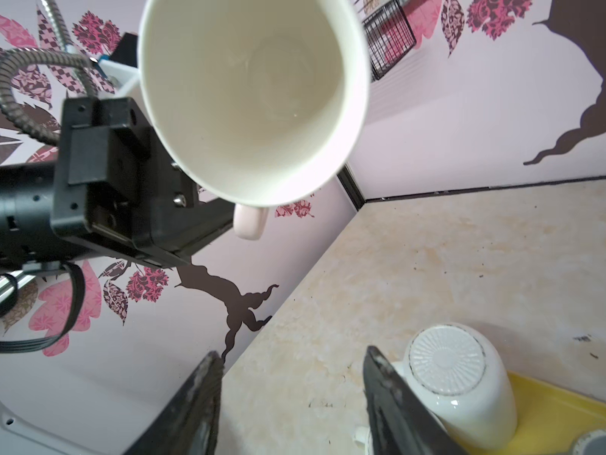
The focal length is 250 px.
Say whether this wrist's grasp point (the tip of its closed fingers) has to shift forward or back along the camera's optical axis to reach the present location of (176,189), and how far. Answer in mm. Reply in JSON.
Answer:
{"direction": "forward", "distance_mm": 42}

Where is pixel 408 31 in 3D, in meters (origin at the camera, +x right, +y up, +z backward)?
(0.209, 0.364, -0.505)

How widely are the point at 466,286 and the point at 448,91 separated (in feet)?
1.25

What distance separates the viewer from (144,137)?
133 millimetres

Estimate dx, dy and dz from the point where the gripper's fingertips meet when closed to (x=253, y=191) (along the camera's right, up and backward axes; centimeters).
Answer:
(-1.8, 6.2, -1.2)

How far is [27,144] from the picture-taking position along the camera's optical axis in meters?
0.46

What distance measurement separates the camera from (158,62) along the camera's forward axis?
0.286 feet

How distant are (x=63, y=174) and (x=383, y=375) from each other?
146 mm

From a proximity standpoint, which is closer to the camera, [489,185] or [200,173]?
[200,173]

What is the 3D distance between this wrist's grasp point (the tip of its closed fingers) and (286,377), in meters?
0.47

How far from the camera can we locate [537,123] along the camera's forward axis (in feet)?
1.59

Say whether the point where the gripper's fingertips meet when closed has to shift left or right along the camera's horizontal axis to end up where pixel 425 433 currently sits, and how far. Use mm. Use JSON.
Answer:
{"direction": "right", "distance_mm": 31}

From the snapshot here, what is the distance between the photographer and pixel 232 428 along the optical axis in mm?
487

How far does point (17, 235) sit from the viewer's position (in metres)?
0.12

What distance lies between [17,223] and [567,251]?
0.59 metres

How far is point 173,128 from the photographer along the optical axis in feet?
0.32

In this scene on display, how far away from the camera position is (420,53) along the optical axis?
0.54 metres

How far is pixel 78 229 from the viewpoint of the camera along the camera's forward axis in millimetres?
102

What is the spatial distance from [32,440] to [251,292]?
468 mm

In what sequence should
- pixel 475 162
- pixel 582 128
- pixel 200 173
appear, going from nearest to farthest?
pixel 200 173
pixel 582 128
pixel 475 162

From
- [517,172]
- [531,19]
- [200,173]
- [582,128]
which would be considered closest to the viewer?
[200,173]

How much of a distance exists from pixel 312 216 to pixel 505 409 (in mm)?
621

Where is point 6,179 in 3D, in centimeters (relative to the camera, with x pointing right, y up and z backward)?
(-15.7, 2.3, -12.7)

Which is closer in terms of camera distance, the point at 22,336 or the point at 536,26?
the point at 536,26

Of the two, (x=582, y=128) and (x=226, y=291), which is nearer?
(x=582, y=128)

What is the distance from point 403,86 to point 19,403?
3.301 feet

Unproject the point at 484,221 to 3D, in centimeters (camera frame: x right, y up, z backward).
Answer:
(35.2, 1.2, -51.1)
